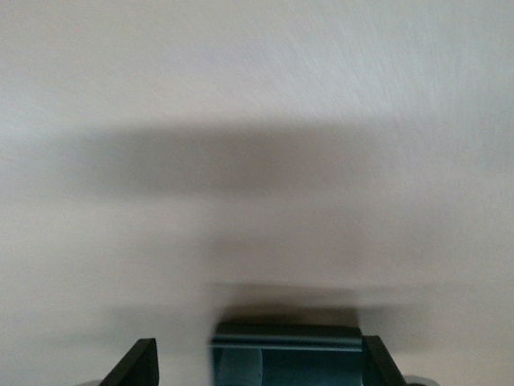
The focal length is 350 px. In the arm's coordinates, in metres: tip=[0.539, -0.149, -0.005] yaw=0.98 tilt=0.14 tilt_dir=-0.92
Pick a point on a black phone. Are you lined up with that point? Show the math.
Black phone: pixel (299, 382)
Where the gripper would land: (260, 343)
Offset right in the image ≈ 0.019 m
Offset up in the image ≈ -0.015 m
Image right, in the arm's axes = (cos(yaw), sin(yaw)) = (cos(0.98), sin(0.98)) = (0.557, 0.830)
Image up, in the arm's axes = (-sin(yaw), cos(yaw)) = (-0.830, 0.557)
Move = offset right × image right + offset up × image up = 0.019 × (0.557, 0.830) + (-0.015) × (-0.830, 0.557) = (0.023, 0.007) m
Goal = tip + move = (0.539, -0.149) + (0.023, 0.007) = (0.562, -0.142) m
Distance to move = √(0.023² + 0.007²) = 0.024 m
Lined up (within 0.02 m)? 0.024 ≥ 0.02, so no
